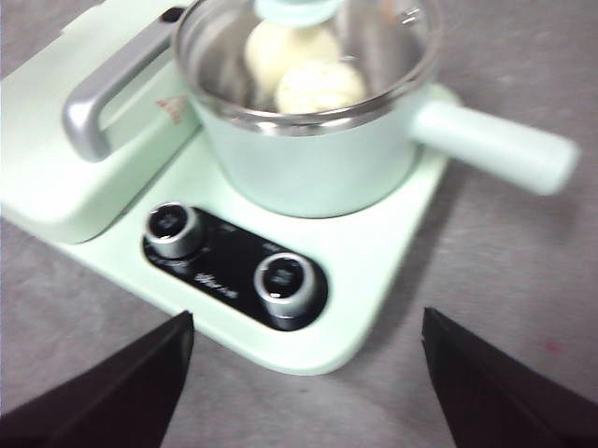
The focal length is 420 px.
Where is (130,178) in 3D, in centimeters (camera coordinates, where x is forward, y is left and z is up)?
(29.6, 12.3, 3.1)

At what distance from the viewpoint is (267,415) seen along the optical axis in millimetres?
271

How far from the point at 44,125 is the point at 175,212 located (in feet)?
0.426

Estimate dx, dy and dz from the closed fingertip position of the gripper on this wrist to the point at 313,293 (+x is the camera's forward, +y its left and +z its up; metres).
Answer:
(0.122, -0.003, -0.012)

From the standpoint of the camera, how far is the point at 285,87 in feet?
0.895

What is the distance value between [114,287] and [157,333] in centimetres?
25.7

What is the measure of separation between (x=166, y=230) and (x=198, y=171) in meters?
0.068

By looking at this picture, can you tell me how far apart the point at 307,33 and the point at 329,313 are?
18.3 cm

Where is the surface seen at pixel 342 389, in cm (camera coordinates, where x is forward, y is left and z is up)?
(27.6, -2.4, -10.9)

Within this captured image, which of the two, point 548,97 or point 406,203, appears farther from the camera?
point 548,97

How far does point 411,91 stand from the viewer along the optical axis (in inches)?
8.85

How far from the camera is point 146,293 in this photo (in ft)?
0.878

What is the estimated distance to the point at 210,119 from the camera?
9.41 inches

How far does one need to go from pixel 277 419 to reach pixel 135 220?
164 millimetres

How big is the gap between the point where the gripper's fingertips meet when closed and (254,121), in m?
0.129

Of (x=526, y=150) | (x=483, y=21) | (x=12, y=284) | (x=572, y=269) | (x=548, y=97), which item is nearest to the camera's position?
(x=526, y=150)

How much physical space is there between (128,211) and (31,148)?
3.13 inches

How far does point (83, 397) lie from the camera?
7.7 cm

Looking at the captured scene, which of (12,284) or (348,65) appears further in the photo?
(12,284)

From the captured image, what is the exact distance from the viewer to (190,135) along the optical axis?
0.334 meters

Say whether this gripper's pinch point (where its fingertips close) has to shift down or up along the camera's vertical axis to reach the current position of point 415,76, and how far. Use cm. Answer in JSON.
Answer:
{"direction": "up", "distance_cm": 10.6}

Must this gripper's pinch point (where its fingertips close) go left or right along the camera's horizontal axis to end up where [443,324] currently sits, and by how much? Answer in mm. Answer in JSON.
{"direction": "right", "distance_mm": 34}

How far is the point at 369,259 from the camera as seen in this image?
0.263 meters

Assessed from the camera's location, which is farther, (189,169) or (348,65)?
(189,169)

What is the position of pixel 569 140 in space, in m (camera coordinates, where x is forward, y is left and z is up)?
(0.373, -0.232, 0.073)

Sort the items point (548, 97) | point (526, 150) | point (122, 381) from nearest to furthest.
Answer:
point (122, 381) → point (526, 150) → point (548, 97)

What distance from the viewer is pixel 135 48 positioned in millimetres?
290
